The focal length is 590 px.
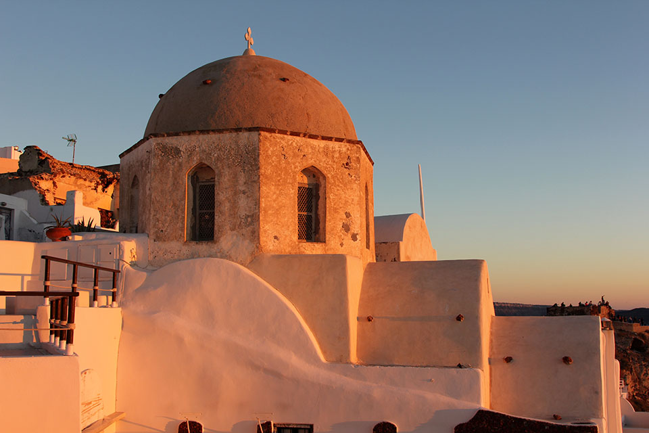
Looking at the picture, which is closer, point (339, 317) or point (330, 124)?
point (339, 317)

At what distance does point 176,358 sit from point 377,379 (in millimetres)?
2950

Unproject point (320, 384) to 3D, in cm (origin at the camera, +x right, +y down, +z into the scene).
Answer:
(-6, 236, 828)

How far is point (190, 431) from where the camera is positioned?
8430 millimetres

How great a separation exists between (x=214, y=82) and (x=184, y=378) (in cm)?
498

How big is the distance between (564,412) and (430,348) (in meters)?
2.11

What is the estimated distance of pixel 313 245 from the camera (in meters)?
9.64

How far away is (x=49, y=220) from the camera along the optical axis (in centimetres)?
1767

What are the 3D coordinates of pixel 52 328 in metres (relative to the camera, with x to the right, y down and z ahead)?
(-3.13, 1.29, 6.79)

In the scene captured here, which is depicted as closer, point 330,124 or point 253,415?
point 253,415

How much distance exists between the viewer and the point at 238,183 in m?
9.43

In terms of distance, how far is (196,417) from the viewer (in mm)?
8477

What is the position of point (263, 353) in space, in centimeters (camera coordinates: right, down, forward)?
(-87, 197, 850)

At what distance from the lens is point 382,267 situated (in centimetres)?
977

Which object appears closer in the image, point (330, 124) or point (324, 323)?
point (324, 323)

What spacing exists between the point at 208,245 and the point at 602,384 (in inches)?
247

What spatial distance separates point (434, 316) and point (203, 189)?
14.1ft

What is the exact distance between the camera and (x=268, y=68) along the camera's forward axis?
1066 centimetres

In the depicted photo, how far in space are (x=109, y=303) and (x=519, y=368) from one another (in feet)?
20.7

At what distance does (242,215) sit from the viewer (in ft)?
30.6

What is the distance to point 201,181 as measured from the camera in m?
9.89
